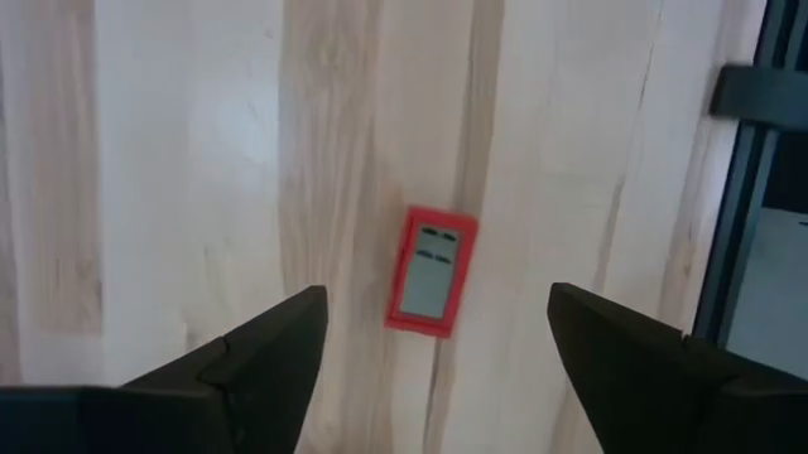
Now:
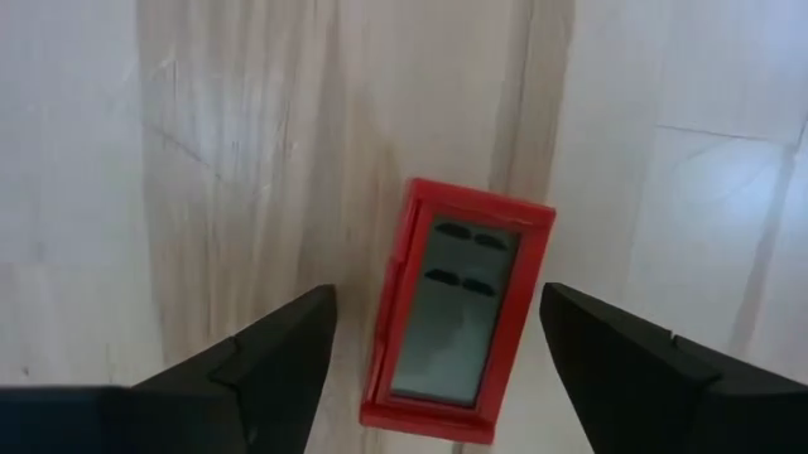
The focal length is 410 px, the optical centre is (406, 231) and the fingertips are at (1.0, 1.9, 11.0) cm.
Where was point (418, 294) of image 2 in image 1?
[412, 263]
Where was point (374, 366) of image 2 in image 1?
[390, 299]
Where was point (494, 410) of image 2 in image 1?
[451, 322]
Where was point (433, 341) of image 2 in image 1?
[420, 286]
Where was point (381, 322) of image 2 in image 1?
[394, 277]
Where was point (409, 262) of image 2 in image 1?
[408, 249]
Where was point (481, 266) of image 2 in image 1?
[444, 249]
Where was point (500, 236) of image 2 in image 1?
[452, 234]
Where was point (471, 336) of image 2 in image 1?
[440, 284]
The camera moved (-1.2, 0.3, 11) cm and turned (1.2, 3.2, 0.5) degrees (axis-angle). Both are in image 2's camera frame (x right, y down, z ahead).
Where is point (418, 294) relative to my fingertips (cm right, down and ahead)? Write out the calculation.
In image 1: (412, 263)
Lens distortion: small
Corrected for the turn = (412, 263) rotated by (-1.2, -3.2, -0.5) degrees = (389, 272)
Disparity in x = 389 − 418 = -29 px
Pixels from centre = 389 − 406 = -17 px
Depth = (focal length × move right − pixels from centre × move ahead) ÷ disparity = (410 × (-1.2) − (-17) × 11) ÷ (-29) = (-492 − (-187)) ÷ (-29) = -305 ÷ (-29) = 10.5 cm
Right of the camera = (x − centre x) × depth ÷ focal length = (418 − 406) × 10.5 ÷ 410 = 0.3 cm
Down from the camera = (y − centre y) × depth ÷ focal length = (294 − 231) × 10.5 ÷ 410 = 1.6 cm
From the fingertips = (right, down, depth) − fingertips = (0.3, 1.6, 10.5) − (1.0, 1.9, 11.0) = (-0.7, -0.3, -0.5) cm
Between the fingers? yes
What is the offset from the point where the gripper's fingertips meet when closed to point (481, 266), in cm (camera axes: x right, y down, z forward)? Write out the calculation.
In image 1: (444, 249)
Lens distortion: small
Corrected for the turn = (444, 249) rotated by (-1.2, -3.2, -0.5) degrees = (421, 257)
Disparity in x = 421 − 481 = -60 px
Pixels from centre = 421 − 406 = 15 px
Depth = (focal length × move right − pixels from centre × move ahead) ÷ disparity = (410 × (-1.2) − 15 × 11) ÷ (-60) = (-492 − 165) ÷ (-60) = -657 ÷ (-60) = 10.9 cm
Right of the camera = (x − centre x) × depth ÷ focal length = (481 − 406) × 10.9 ÷ 410 = 2.0 cm
Down from the camera = (y − centre y) × depth ÷ focal length = (266 − 231) × 10.9 ÷ 410 = 0.9 cm
From the fingertips = (right, down, depth) − fingertips = (2.0, 0.9, 10.9) − (1.0, 1.9, 11.0) = (1.0, -1.0, -0.1) cm
Between the fingers? yes
